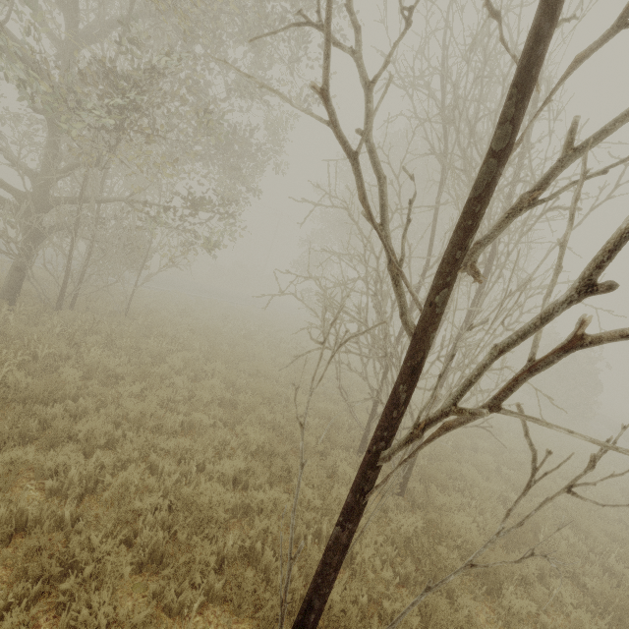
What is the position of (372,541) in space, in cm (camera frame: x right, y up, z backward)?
(80, -309, -429)

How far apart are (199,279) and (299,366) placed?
24114 mm

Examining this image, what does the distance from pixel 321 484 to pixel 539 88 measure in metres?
6.02

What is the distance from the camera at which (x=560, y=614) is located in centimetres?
487

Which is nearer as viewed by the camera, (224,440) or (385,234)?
(385,234)

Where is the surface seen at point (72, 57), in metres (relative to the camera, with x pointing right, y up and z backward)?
(-6.40, 6.79, -8.31)

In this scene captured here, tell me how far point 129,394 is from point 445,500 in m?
6.56

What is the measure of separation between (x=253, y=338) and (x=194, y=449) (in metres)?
8.90

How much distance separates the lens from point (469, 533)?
5082 mm

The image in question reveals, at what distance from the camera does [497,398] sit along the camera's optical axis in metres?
1.60

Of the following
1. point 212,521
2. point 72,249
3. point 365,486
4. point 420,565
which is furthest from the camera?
point 72,249

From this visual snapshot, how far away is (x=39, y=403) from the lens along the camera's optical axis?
546 cm

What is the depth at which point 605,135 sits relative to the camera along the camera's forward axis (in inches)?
64.2

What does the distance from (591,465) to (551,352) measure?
2089 mm

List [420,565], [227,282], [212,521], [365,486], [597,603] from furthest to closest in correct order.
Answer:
1. [227,282]
2. [597,603]
3. [420,565]
4. [212,521]
5. [365,486]

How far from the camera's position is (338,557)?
2.17 metres

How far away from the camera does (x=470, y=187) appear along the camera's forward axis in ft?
18.7

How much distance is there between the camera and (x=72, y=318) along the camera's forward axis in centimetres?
888

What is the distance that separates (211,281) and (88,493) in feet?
107

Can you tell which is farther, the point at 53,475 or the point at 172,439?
the point at 172,439

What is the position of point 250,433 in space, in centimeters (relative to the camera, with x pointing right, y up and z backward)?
(-119, -222, -584)

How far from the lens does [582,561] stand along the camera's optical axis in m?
6.17
